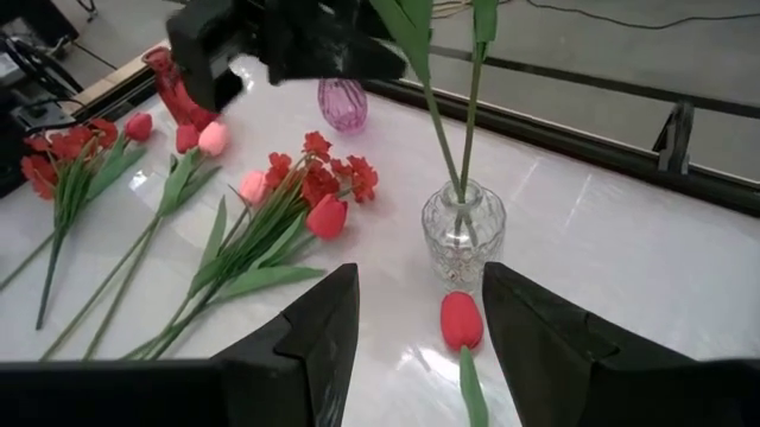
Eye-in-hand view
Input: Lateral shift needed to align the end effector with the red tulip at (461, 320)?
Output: 0.047 m to the right
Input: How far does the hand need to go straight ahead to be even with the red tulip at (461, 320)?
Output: around 0.152 m
